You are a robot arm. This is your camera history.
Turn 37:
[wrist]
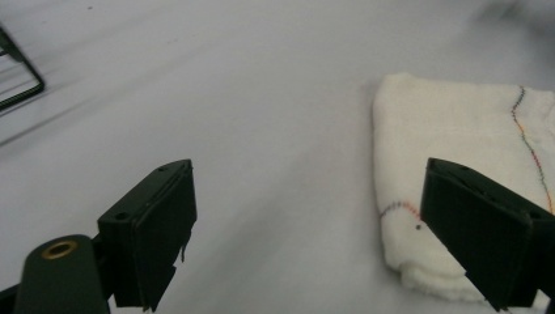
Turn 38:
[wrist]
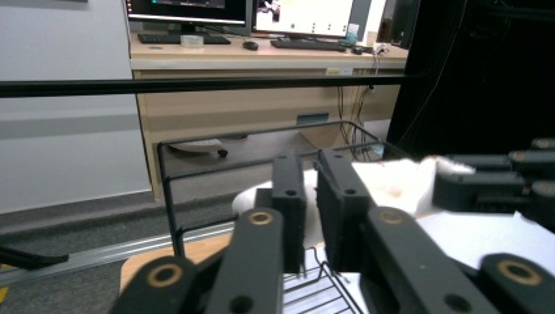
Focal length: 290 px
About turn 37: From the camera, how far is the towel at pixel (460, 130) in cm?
It's 18.6cm away.

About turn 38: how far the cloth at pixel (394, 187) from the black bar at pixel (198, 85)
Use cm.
Somewhere around 91.2cm.

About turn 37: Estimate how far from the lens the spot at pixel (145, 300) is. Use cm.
The depth is 6.5cm.

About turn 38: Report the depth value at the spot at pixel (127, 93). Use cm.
It's 89.3cm away.

